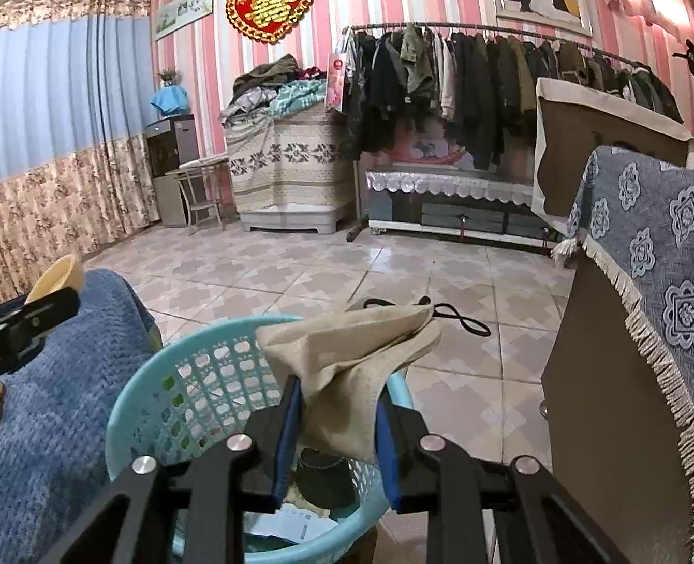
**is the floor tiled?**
Yes, the floor is covered in light-coloured tiles.

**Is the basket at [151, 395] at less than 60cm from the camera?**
Yep.

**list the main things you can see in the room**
There's a light blue plastic basket, a beige cloth item in the gripper, a rack of hanging clothes, a pile of folded clothes, blue and floral curtains, a blue textured cover and a grey patterned cloth with fringe.

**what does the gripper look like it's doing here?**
It seems to be moving a beige cloth item with a dark cord into or out of a laundry basket.

